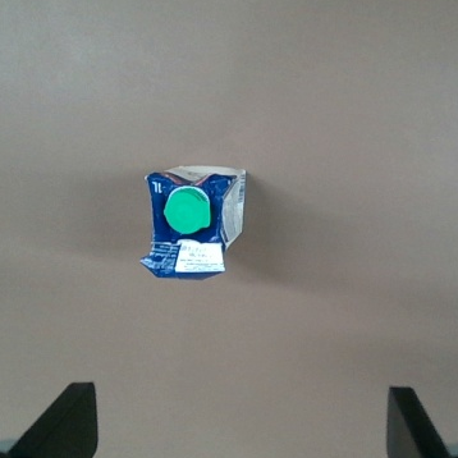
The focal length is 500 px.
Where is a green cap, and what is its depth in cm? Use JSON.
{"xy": [187, 210], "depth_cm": 35.2}
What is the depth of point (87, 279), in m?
0.564
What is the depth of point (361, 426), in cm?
59.5
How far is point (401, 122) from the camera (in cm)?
54.3
